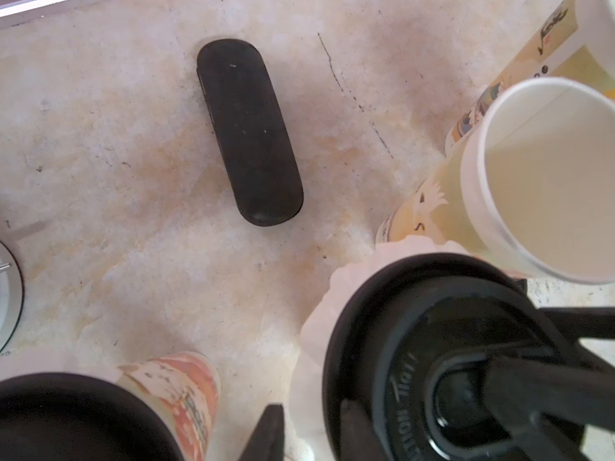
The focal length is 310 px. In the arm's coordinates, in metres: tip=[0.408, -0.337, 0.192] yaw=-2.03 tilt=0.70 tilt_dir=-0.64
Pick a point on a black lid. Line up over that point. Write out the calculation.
Black lid: pixel (438, 364)
Where the gripper would land: (306, 411)
Offset right in the picture: about 0.037 m
Offset up in the picture: about 0.015 m
Picture right, in the arm's axes = (cos(yaw), sin(yaw)) = (cos(-2.03), sin(-2.03)) = (-0.443, -0.896)
Picture up, in the arm's axes = (-sin(yaw), cos(yaw)) = (0.896, -0.443)
Move = offset right * picture right + offset up * picture up = 0.037 * (-0.443, -0.896) + 0.015 * (0.896, -0.443) = (-0.003, -0.040) m
Target = tip + move = (0.408, -0.337) + (-0.003, -0.040) = (0.405, -0.377) m
Length of the move = sqrt((-0.003)^2 + (-0.040)^2) = 0.040 m
Lined up already (within 0.02 m)? 0.040 >= 0.02, so no
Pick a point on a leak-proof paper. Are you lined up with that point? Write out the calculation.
Leak-proof paper: pixel (319, 315)
Where the gripper would land: (306, 411)
Offset right in the picture: about 0.006 m
Offset up in the picture: about 0.029 m
Picture right, in the arm's axes = (cos(yaw), sin(yaw)) = (cos(-2.03), sin(-2.03)) = (-0.443, -0.896)
Picture up, in the arm's axes = (-sin(yaw), cos(yaw)) = (0.896, -0.443)
Move = offset right * picture right + offset up * picture up = 0.006 * (-0.443, -0.896) + 0.029 * (0.896, -0.443) = (0.023, -0.018) m
Target = tip + move = (0.408, -0.337) + (0.023, -0.018) = (0.431, -0.355) m
Length of the move = sqrt(0.023^2 + (-0.018)^2) = 0.029 m
Lined up (within 0.02 m)? 0.029 >= 0.02, so no
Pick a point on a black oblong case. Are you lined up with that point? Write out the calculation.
Black oblong case: pixel (248, 131)
Where the gripper would land: (306, 411)
Offset right in the picture: about -0.031 m
Offset up in the picture: about 0.170 m
Picture right, in the arm's axes = (cos(yaw), sin(yaw)) = (cos(-2.03), sin(-2.03)) = (-0.443, -0.896)
Picture up, in the arm's axes = (-sin(yaw), cos(yaw)) = (0.896, -0.443)
Move = offset right * picture right + offset up * picture up = -0.031 * (-0.443, -0.896) + 0.170 * (0.896, -0.443) = (0.166, -0.048) m
Target = tip + move = (0.408, -0.337) + (0.166, -0.048) = (0.574, -0.385) m
Length of the move = sqrt(0.166^2 + (-0.048)^2) = 0.173 m
Lined up (within 0.02 m)? 0.173 >= 0.02, so no
